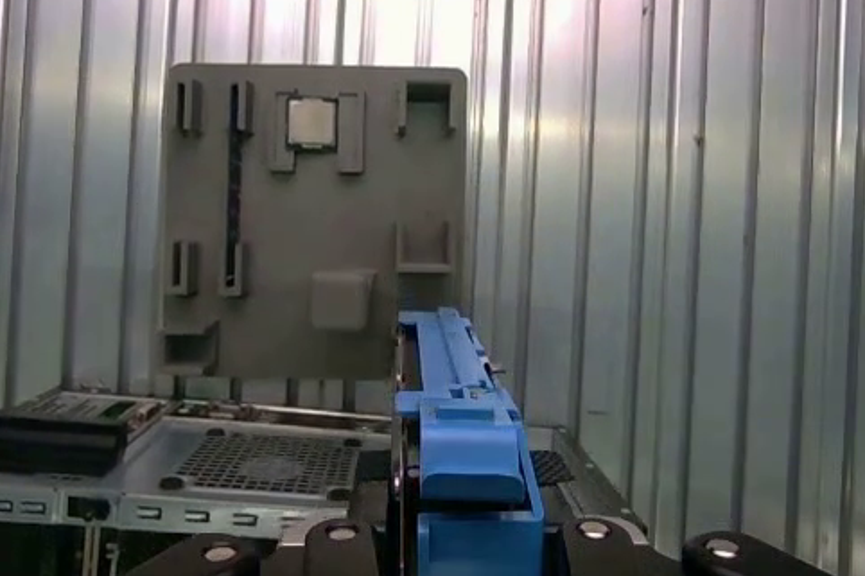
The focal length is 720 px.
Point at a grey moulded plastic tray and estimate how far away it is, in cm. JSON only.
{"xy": [314, 180], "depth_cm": 49.5}
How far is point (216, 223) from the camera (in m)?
0.493
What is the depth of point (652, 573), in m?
0.106
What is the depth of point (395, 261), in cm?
49.5
